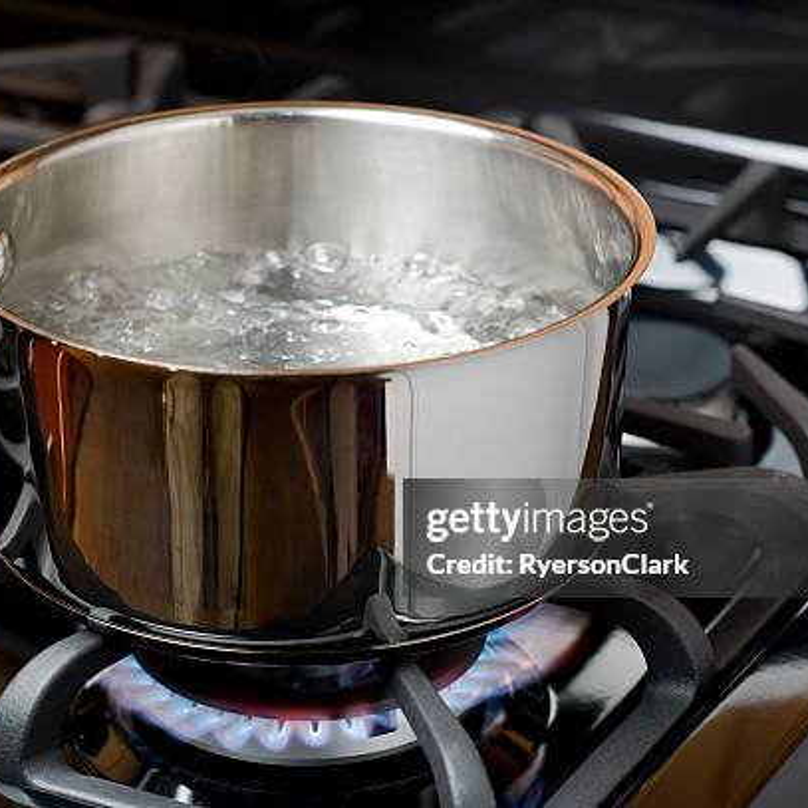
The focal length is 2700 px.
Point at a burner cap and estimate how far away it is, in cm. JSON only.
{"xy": [673, 360], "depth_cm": 90.9}
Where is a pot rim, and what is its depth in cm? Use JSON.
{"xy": [72, 137], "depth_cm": 81.0}
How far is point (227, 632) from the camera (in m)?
0.704
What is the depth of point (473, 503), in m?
0.695
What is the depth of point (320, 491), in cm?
68.7
